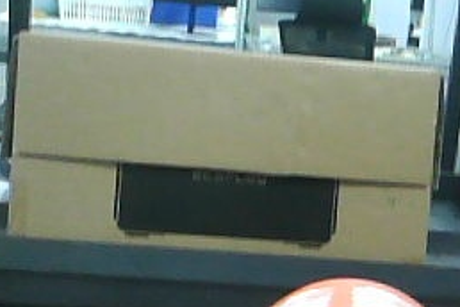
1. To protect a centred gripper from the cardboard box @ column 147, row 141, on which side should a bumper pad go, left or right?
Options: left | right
left
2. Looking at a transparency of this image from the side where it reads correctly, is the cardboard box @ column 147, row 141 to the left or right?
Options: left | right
left
